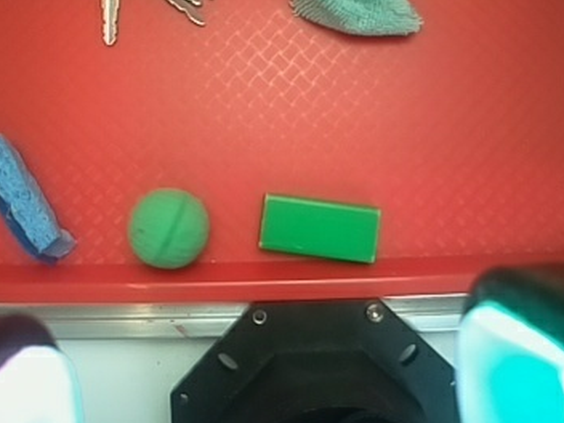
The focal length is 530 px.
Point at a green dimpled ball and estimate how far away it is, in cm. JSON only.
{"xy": [169, 228], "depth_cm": 25.9}
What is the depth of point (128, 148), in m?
0.284
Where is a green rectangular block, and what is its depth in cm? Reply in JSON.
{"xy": [319, 228], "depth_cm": 26.8}
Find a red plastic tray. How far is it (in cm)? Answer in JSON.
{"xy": [268, 281], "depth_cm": 26.7}
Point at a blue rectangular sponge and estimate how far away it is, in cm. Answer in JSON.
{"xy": [20, 196], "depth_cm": 26.4}
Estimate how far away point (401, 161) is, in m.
0.285
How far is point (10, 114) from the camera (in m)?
0.286
